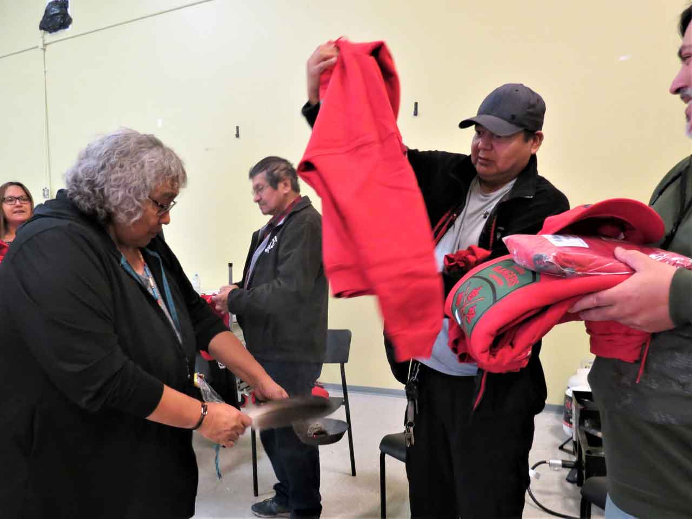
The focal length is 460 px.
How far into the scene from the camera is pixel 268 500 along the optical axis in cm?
219

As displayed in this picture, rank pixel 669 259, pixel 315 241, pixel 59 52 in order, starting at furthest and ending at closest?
pixel 59 52
pixel 315 241
pixel 669 259

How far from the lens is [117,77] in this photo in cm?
440

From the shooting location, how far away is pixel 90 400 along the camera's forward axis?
95 cm

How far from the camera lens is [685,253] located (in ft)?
2.57

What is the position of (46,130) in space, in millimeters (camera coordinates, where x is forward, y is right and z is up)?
(4785, -3108, 1337)

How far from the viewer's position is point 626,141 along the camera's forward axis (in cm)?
288

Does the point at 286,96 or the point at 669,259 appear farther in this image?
the point at 286,96

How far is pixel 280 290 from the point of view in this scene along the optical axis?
2000 mm

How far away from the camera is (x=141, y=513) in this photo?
109 centimetres

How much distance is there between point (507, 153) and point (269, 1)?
10.7ft

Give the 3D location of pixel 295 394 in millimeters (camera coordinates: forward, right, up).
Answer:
(1948, -211, -572)

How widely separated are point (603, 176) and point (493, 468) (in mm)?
2433

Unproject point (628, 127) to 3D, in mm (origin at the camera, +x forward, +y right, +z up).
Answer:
(2871, 1757, 822)

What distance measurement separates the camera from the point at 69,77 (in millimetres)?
4625

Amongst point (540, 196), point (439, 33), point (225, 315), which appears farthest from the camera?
point (439, 33)

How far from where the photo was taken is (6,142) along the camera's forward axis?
16.7ft

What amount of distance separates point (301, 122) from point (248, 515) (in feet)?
9.11

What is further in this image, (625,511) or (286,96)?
(286,96)

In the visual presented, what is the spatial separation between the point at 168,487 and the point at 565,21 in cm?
332

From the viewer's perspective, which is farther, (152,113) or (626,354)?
(152,113)

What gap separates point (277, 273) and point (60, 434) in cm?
116

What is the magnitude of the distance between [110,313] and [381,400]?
2.83m
